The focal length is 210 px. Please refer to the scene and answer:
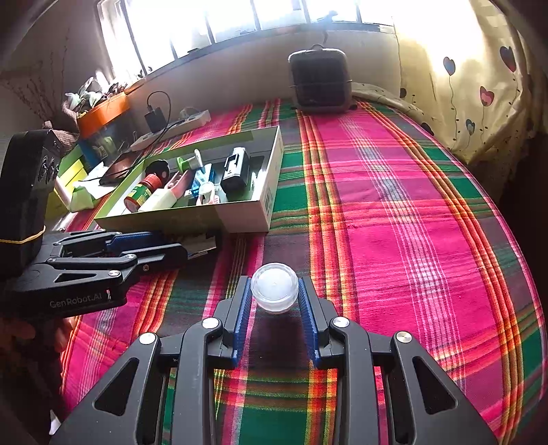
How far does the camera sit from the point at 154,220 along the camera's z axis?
18.7 cm

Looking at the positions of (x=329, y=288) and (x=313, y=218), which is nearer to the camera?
(x=329, y=288)

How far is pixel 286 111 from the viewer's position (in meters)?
0.408

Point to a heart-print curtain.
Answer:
(480, 85)

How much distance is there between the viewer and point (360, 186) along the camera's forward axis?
19.4cm

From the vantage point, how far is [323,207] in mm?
183

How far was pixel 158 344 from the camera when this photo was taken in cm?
6.4

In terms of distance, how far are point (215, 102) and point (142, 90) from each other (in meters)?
0.303

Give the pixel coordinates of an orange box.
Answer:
(103, 109)

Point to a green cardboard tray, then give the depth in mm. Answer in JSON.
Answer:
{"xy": [240, 212], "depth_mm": 163}

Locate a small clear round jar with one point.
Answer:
(274,291)

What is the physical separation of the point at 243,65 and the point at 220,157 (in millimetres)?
402

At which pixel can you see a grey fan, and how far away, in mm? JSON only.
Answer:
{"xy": [320, 80], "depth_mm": 309}

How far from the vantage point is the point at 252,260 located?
0.162m

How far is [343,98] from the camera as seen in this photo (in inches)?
12.68

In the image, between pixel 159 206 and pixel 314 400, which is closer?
pixel 314 400

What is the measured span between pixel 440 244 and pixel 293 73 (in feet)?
1.215

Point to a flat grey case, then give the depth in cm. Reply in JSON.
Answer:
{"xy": [202, 244], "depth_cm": 17.8}

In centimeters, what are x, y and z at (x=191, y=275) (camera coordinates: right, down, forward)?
(-6.7, 3.8, 16.4)

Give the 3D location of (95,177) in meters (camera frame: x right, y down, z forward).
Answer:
(-0.410, -0.121, 0.348)

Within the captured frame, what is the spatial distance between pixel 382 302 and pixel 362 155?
7.31 inches

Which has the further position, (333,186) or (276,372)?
(333,186)

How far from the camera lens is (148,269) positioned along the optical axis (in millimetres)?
125
